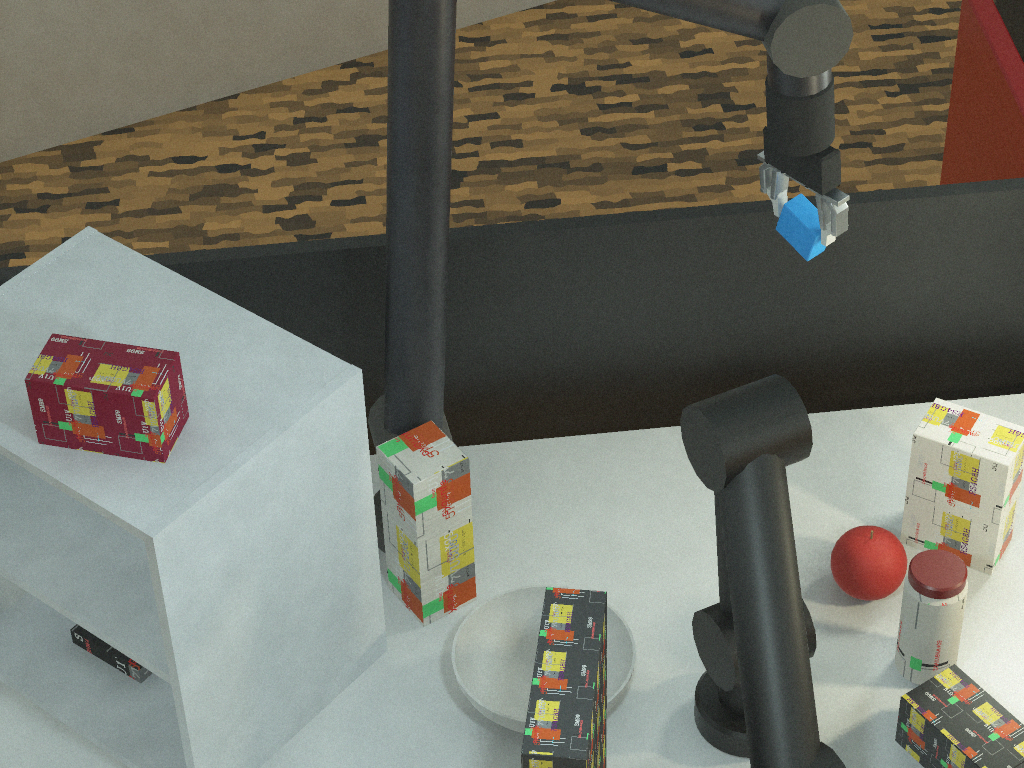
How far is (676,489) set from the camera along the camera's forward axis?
2.54 meters

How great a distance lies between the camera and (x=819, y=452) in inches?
101.59

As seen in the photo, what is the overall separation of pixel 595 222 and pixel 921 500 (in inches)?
17.83

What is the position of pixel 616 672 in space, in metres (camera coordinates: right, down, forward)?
(0.104, 0.286, 2.319)

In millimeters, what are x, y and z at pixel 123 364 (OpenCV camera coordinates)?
(-336, -17, 2022)

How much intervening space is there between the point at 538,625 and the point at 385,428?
10.04 inches

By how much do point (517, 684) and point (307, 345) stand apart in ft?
1.41

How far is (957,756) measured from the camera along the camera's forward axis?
2188 mm

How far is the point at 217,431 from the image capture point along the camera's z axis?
206.9cm

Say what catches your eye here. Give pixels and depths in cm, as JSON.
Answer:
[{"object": "block", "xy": [801, 227], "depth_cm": 233.2}, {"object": "box", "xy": [107, 397], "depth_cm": 200.1}]

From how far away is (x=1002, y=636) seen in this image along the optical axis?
7.782ft

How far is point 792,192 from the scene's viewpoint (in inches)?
172.94

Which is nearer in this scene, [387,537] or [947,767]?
[947,767]

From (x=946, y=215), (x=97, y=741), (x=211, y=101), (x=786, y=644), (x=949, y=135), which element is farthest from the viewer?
(x=211, y=101)

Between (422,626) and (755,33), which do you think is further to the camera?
(422,626)

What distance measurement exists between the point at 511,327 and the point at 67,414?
0.68m

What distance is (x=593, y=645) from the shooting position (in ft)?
6.50

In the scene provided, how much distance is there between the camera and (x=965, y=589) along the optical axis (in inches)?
88.72
